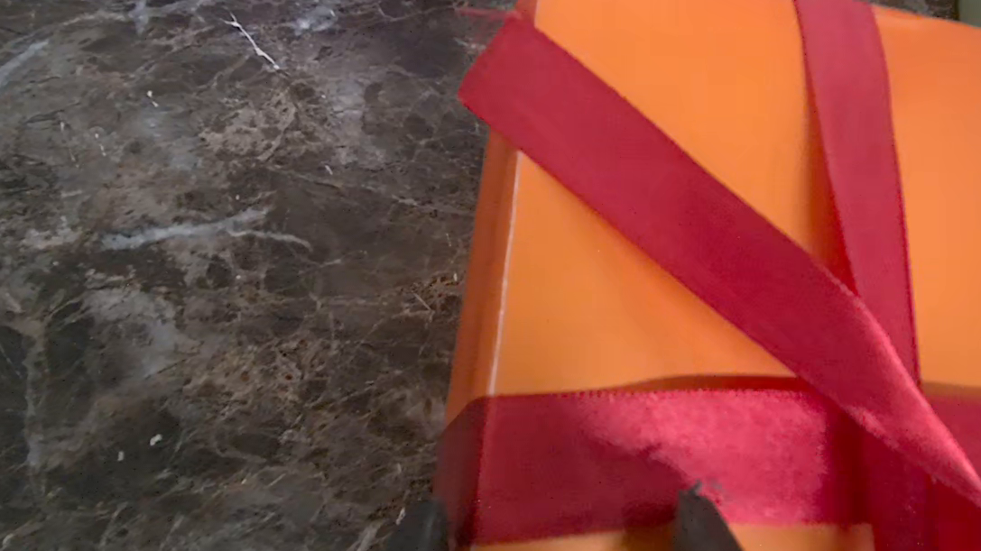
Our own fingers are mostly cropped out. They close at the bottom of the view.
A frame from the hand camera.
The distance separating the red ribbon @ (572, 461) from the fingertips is 13 millimeters.
